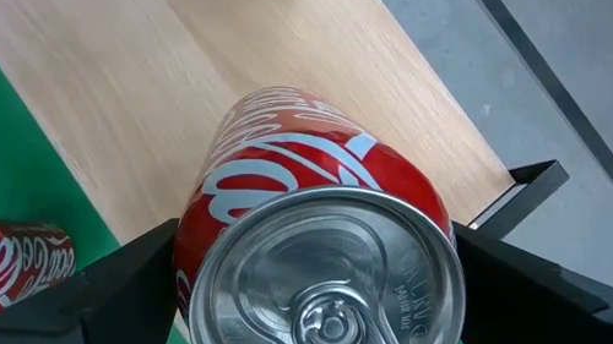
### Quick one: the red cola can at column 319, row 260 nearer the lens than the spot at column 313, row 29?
yes

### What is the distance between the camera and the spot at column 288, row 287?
about 2.8 inches

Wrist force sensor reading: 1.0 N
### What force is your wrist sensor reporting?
My wrist force sensor is reporting 1.0 N.

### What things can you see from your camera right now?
I can see two red cans, black gripper fingers, a light wooden surface, a green area, a black bracket-like part and a grey floor.

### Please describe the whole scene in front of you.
A red can with white lettering and a silver top is close to the camera, between black gripper fingers. Below it is a light wooden surface with a green area on the left, where another red can is partly in view. A grey floor with a dark line crosses the upper right, and a black bracket-like part sits at the edge of the wood.

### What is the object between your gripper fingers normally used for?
It is normally used to hold a drink.

